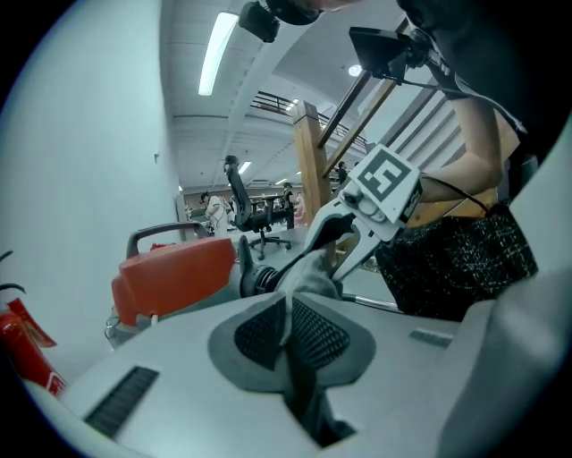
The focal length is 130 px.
the spot at pixel x=233, y=181 distance from lens = 1.26 m.
camera depth of the spot at pixel x=184, y=213 = 1.93 m.
the spot at pixel x=239, y=115 distance to camera = 1.92 m.
greater camera distance (the spot at pixel x=239, y=218, the spot at pixel x=197, y=147) = The spot at pixel x=197, y=147.
